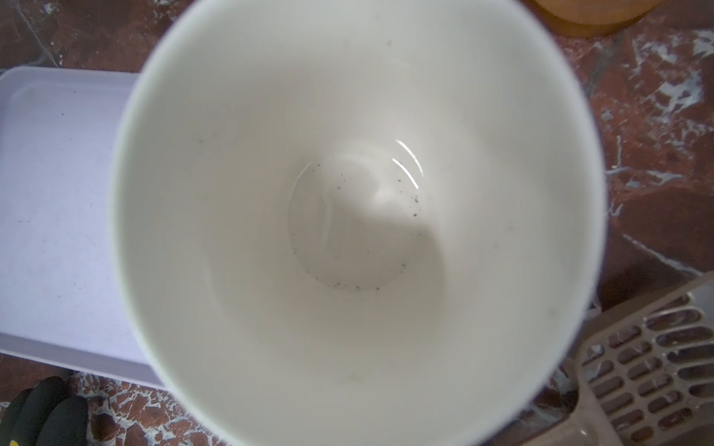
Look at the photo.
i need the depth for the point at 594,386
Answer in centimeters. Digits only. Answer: 16.2
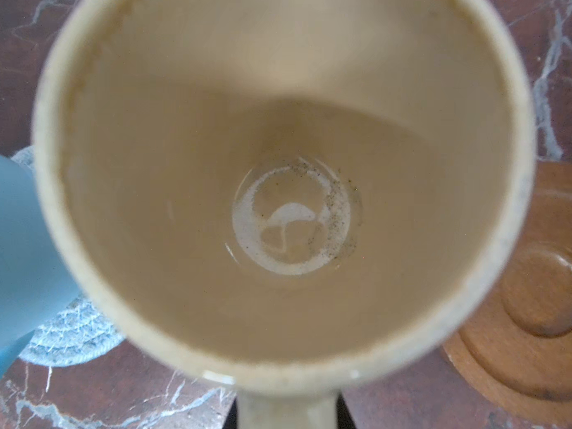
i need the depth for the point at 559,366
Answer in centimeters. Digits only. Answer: 12.9
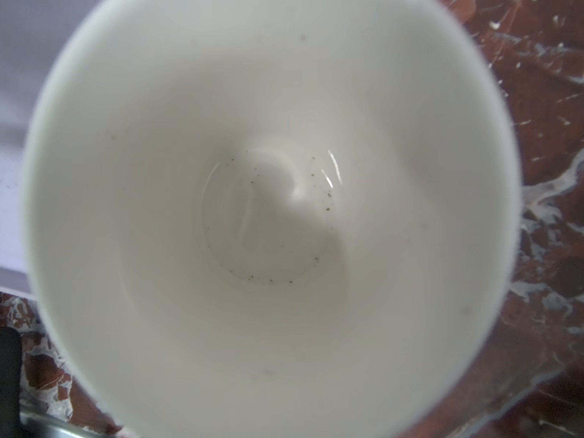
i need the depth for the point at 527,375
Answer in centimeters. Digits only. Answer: 13.6
